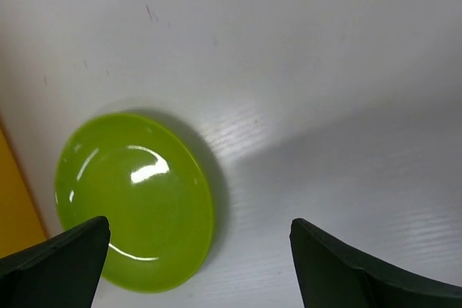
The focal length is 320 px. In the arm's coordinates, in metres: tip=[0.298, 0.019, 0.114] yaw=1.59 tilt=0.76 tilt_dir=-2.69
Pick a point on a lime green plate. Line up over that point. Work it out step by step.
Lime green plate: pixel (125, 170)
Spot straight below the gripper: (250, 186)
Gap right in the picture ≈ -0.103 m
Gap up in the picture ≈ 0.008 m
Picture right, in the arm's axes = (cos(yaw), sin(yaw)) = (cos(1.59), sin(1.59)) = (-0.019, 1.000)
Picture up, in the arm's axes = (-sin(yaw), cos(yaw)) = (-1.000, -0.019)
Move = gap right × picture right + gap up × picture up = -0.103 × (-0.019, 1.000) + 0.008 × (-1.000, -0.019) = (-0.006, -0.103) m
Goal = tip + move = (0.298, 0.019) + (-0.006, -0.103) = (0.292, -0.084) m
Distance to move = √((-0.006)² + (-0.103)²) = 0.103 m
Lined up before the move (within 0.02 m)? 0.103 ≥ 0.02, so no
